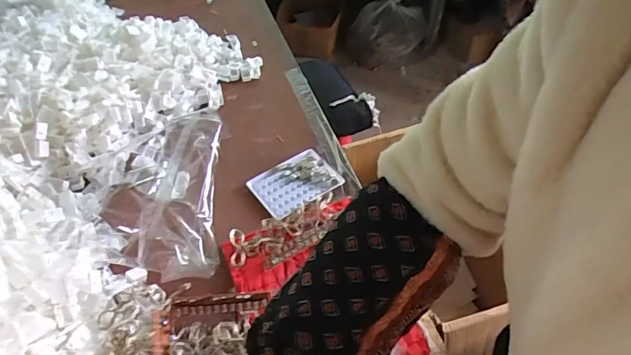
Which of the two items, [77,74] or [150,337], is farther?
[77,74]

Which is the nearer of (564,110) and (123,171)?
(564,110)

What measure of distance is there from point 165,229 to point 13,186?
0.316m

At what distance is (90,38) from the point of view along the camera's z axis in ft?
2.854

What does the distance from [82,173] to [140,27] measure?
36.1cm

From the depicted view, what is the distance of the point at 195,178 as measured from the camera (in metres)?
0.640

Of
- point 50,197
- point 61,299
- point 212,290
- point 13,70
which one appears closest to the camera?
point 61,299

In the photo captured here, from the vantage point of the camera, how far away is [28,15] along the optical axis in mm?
894

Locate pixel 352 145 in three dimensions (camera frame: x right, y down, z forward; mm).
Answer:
(89, -78, 1099)

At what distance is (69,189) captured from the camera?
68.8 centimetres

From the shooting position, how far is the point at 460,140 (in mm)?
325

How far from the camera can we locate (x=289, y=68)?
94.1cm

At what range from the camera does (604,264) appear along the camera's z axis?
207 millimetres

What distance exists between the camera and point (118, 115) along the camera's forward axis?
76.8 cm

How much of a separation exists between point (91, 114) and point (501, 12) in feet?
6.886

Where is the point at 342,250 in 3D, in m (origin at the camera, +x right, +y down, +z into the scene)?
(0.022, 0.059, 0.358)

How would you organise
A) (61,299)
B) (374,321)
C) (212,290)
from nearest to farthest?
(374,321)
(61,299)
(212,290)

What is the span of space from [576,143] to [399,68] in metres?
2.039

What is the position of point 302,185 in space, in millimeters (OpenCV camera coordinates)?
(-21, 13, 704)

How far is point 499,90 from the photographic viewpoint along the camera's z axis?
0.293 meters

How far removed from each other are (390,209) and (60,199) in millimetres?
536

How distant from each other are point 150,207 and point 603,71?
0.436 meters

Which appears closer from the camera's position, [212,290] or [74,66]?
[212,290]
